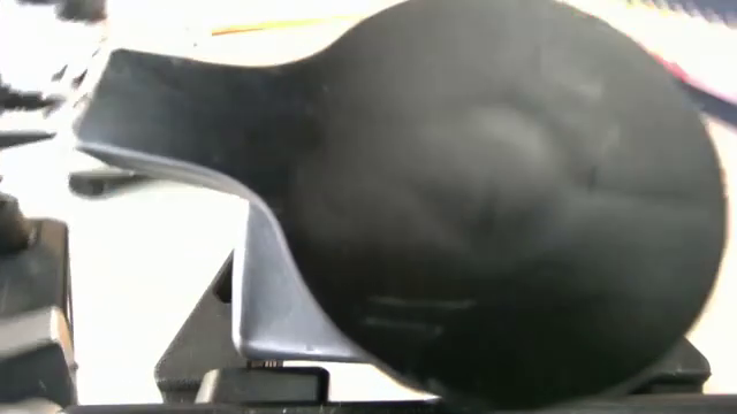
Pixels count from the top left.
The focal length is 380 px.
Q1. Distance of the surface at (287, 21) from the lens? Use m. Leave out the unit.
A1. 0.711

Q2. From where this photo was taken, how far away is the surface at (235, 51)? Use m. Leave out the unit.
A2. 0.681

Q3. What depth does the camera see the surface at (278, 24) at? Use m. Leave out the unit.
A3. 0.709

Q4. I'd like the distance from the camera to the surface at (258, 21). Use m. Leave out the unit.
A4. 0.706

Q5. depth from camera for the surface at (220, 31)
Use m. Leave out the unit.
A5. 0.692

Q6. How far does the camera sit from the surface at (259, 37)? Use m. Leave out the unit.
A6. 0.698

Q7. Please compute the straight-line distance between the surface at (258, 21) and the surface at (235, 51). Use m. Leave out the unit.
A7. 0.079

